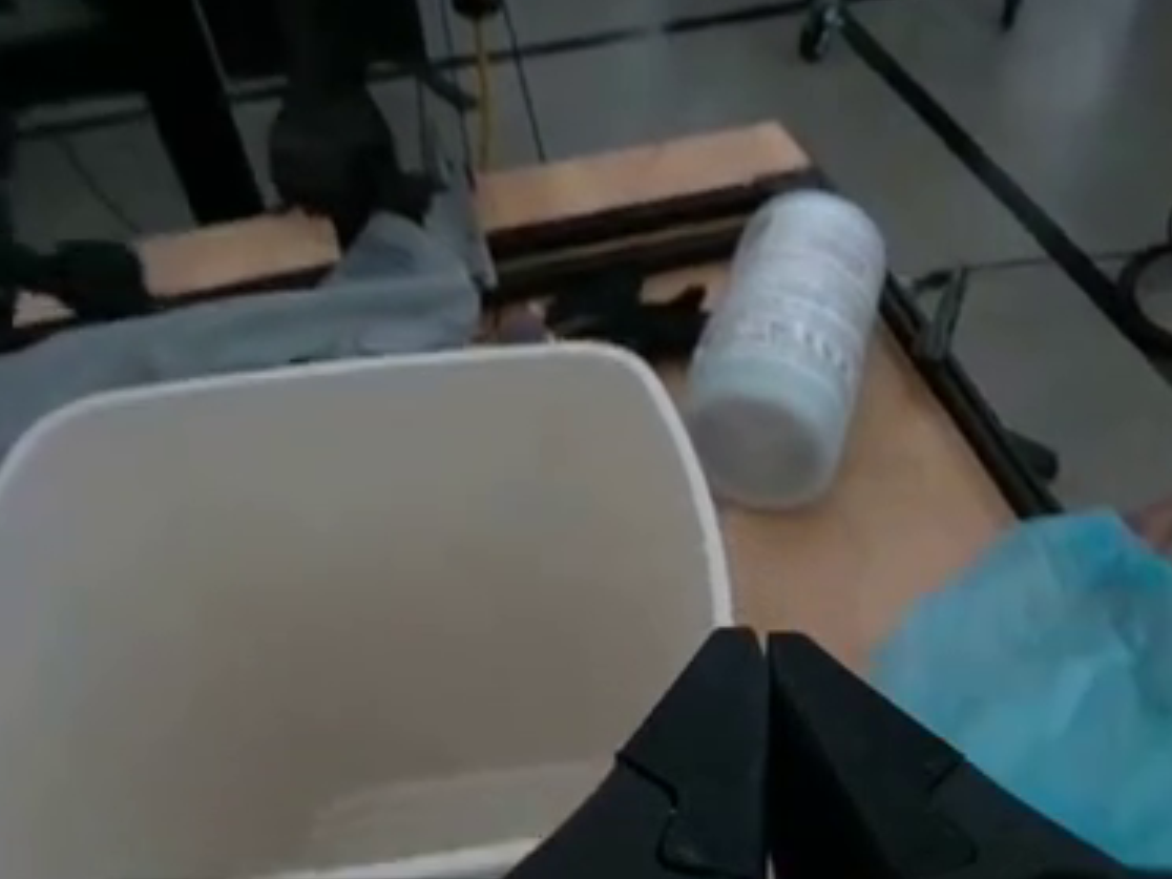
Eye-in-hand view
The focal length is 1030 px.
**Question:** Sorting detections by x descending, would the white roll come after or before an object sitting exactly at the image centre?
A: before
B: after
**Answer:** A: before

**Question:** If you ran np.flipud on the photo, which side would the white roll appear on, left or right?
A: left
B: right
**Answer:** B: right

